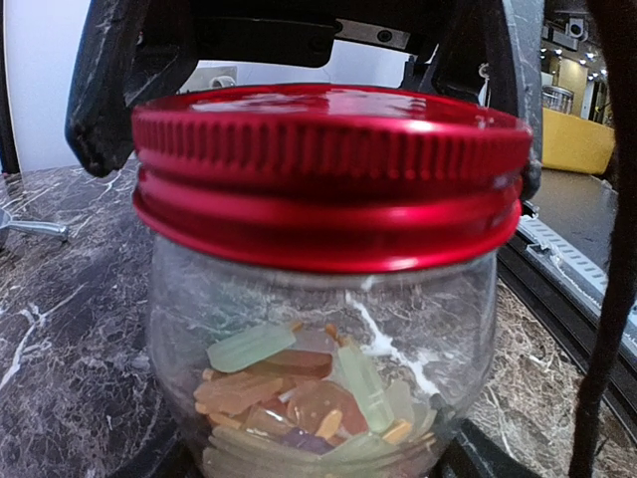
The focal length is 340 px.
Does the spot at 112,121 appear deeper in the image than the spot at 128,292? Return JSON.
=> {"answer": false}
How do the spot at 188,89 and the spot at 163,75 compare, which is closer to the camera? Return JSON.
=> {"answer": "spot at 163,75"}
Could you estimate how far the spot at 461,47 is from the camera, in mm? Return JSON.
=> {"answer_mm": 90}
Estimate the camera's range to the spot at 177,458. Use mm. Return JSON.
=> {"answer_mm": 62}
